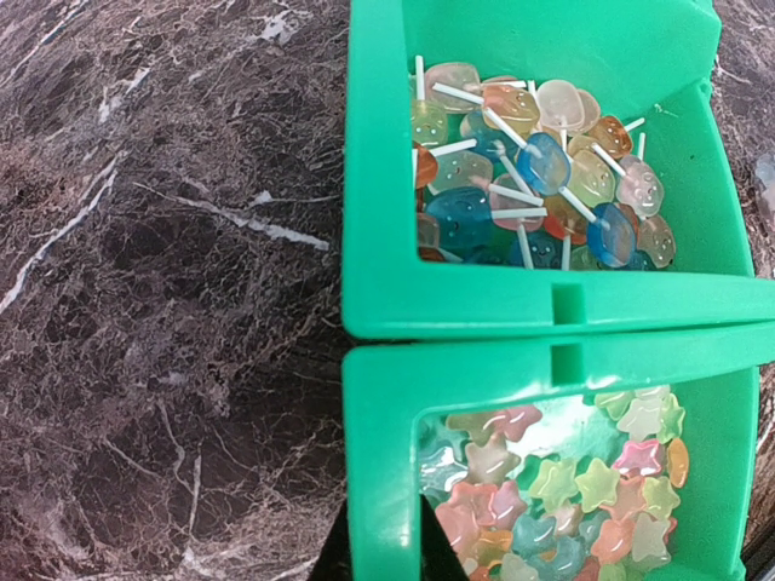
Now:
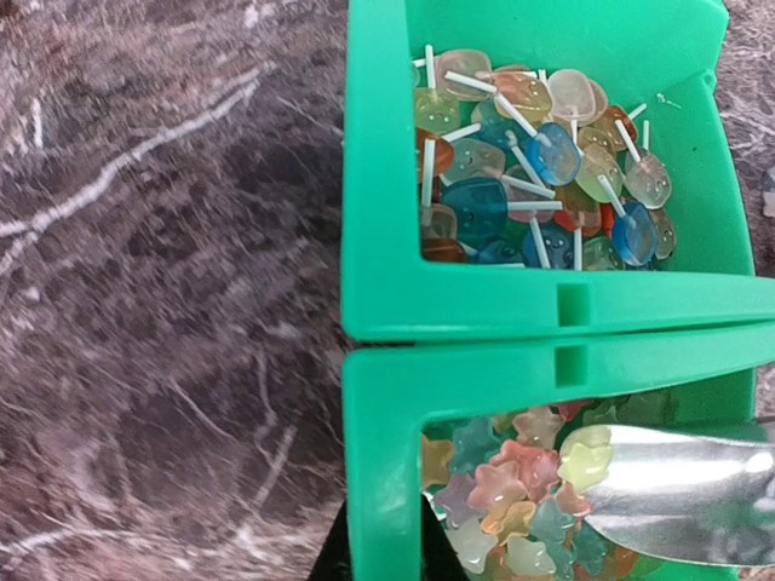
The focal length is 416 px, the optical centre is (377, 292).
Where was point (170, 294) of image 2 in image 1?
[85, 367]
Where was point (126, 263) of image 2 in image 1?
[49, 348]
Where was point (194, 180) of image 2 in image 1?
[83, 268]
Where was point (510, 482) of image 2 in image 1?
hidden
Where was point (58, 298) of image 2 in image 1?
[7, 388]
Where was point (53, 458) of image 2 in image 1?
[33, 523]
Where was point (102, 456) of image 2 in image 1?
[68, 513]
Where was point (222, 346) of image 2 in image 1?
[131, 401]
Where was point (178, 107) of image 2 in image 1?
[62, 208]
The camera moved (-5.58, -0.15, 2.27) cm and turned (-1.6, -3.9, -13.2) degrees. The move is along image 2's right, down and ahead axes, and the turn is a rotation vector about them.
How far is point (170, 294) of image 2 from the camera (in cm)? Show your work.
In image 1: (85, 367)
Lens distortion: too large to triangulate
Depth by eye ≈ 17.2 cm
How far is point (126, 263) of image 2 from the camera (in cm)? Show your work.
In image 1: (49, 348)
Lens distortion: too large to triangulate
Depth by eye ≈ 17.4 cm
